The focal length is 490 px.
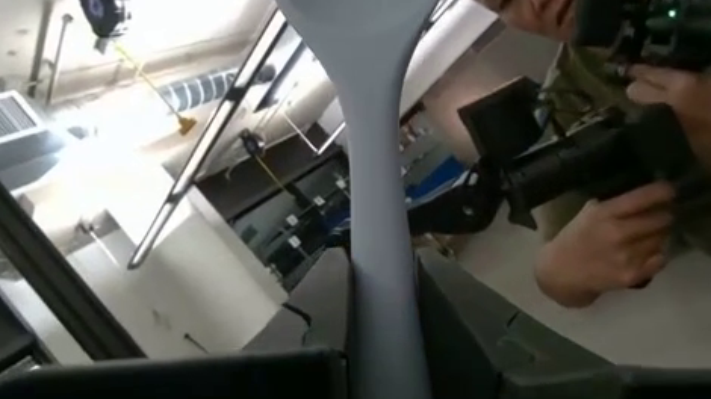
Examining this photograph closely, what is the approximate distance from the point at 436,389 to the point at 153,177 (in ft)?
14.539

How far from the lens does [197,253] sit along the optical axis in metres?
4.660

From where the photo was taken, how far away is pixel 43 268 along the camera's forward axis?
53.5 cm

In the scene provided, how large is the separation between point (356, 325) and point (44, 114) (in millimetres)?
3385

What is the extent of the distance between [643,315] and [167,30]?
10.653 feet

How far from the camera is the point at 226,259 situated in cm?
472.2

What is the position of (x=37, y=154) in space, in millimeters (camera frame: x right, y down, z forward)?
(-1843, -259, 2807)

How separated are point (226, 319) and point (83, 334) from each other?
4.265 meters

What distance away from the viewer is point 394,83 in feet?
0.364

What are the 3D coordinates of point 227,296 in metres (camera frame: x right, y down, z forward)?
(-1.202, 0.916, 4.630)

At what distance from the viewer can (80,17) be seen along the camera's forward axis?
270.0 cm

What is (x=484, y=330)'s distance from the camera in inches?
2.74

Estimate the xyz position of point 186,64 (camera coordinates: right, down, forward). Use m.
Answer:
(-1.273, -1.024, 3.671)

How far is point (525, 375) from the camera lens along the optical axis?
0.058m

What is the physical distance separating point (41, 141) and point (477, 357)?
3251 mm

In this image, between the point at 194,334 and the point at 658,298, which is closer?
the point at 658,298

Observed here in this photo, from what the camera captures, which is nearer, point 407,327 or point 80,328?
point 407,327

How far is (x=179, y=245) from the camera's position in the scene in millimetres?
4634

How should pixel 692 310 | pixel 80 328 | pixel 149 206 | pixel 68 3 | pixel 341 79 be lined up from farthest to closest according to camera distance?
pixel 149 206 → pixel 68 3 → pixel 692 310 → pixel 80 328 → pixel 341 79

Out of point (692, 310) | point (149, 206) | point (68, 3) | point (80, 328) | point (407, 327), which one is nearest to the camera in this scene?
point (407, 327)

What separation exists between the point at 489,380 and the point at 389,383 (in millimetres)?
28

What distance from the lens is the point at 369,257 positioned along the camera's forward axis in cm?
10.2

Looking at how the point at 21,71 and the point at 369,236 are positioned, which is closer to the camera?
the point at 369,236
